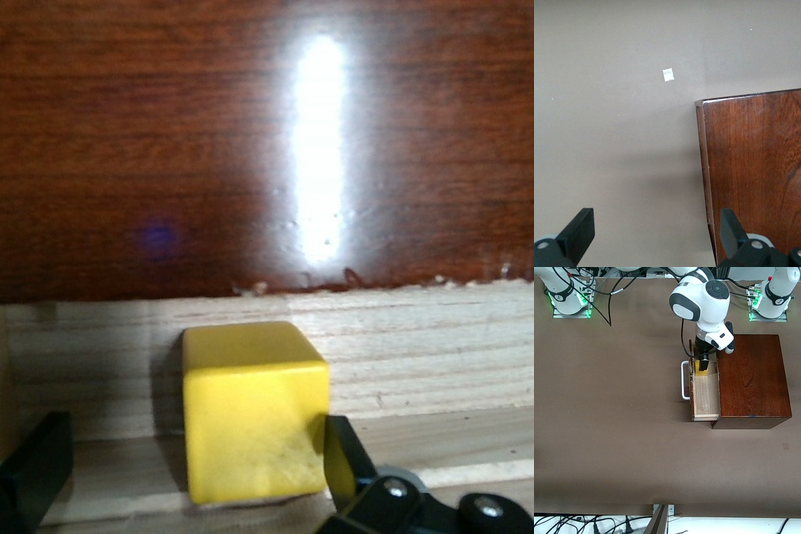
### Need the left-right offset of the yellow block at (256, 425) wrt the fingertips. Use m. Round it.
right by 0.02 metres

